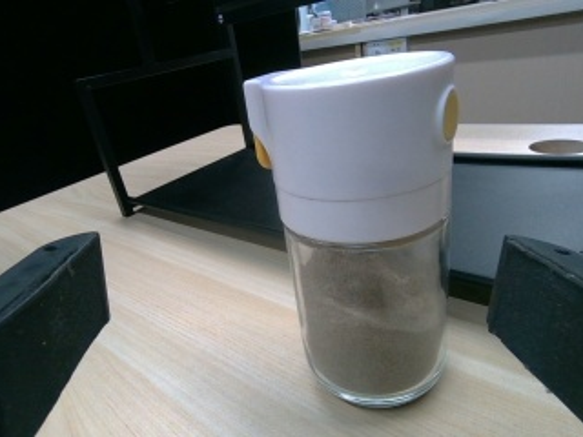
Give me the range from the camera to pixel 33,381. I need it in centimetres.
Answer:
6.4 cm
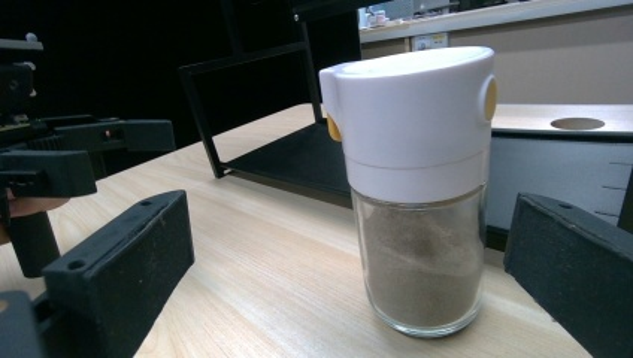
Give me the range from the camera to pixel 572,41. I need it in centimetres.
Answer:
125.0 cm
